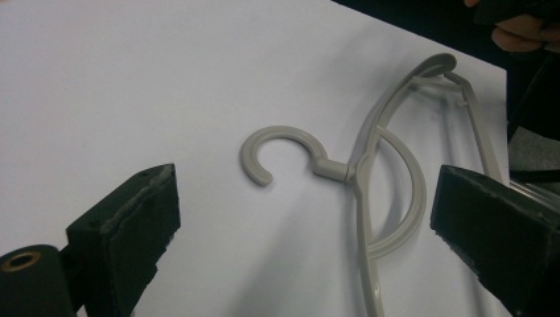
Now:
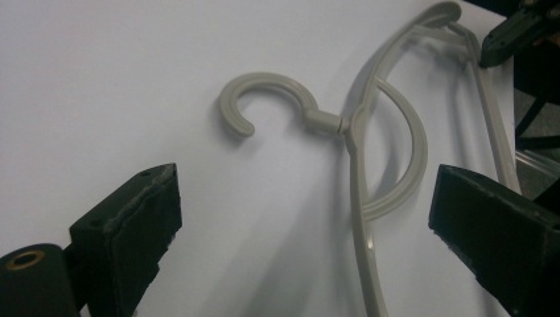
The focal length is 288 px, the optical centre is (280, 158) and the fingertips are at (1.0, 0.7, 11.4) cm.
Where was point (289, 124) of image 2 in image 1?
[303, 172]
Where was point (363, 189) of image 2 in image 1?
[368, 230]
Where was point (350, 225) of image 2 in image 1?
[356, 265]
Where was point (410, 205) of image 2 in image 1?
[410, 244]
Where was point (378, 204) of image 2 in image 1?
[382, 243]
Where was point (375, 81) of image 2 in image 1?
[377, 129]
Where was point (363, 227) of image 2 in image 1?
[369, 266]
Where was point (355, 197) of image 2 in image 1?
[361, 237]
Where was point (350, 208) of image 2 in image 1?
[357, 248]
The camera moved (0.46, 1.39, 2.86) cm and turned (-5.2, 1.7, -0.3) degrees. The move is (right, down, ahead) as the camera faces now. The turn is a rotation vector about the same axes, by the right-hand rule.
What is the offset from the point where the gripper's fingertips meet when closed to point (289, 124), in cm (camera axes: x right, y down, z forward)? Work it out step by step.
Same point in image 1: (303, 172)
Lens distortion: small
With the camera's turn undone = (303, 172) rotated by (5.2, -1.7, 0.3) degrees = (294, 146)
Parallax in y = 146 - 124 = 22 px
Pixels from centre = 146 - 158 = -12 px
Depth = (focal length * move down - pixels from centre * move ahead) / parallax = (288 * 1.39 - (-12) * 2.86) / 22 = (400.32 - (-34.32)) / 22 = 434.64 / 22 = 19.8 cm
Right of the camera = (x - centre x) * depth / focal length = (289 - 280) * 19.8 / 288 = 0.6 cm
Down from the camera = (y - centre y) * depth / focal length = (124 - 158) * 19.8 / 288 = -2.3 cm
From the fingertips = (right, down, depth) - fingertips = (0.6, -2.3, 19.8) - (1.0, 0.7, 11.4) = (-0.4, -3.0, 8.4) cm
Is that point where the fingertips would close? no
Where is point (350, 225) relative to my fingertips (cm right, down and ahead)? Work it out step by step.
Same point in image 1: (356, 265)
Lens distortion: small
With the camera's turn undone = (356, 265) rotated by (5.2, -1.7, 0.3) degrees = (344, 236)
Parallax in y = 236 - 225 = 11 px
Pixels from centre = 236 - 158 = 78 px
Depth = (focal length * move down - pixels from centre * move ahead) / parallax = (288 * 1.39 - 78 * 2.86) / 11 = (400.32 - 223.08) / 11 = 177.24 / 11 = 16.1 cm
Right of the camera = (x - centre x) * depth / focal length = (350 - 280) * 16.1 / 288 = 3.9 cm
Down from the camera = (y - centre y) * depth / focal length = (225 - 158) * 16.1 / 288 = 3.7 cm
From the fingertips = (right, down, depth) - fingertips = (3.9, 3.7, 16.1) - (1.0, 0.7, 11.4) = (2.9, 3.0, 4.7) cm
Is that point where the fingertips would close? no
